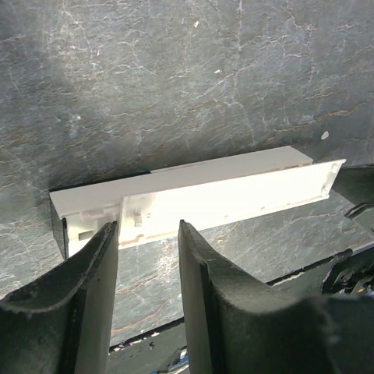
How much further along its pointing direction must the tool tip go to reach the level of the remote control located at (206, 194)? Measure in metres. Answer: Roughly 0.024 m
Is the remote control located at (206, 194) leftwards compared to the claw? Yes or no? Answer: No
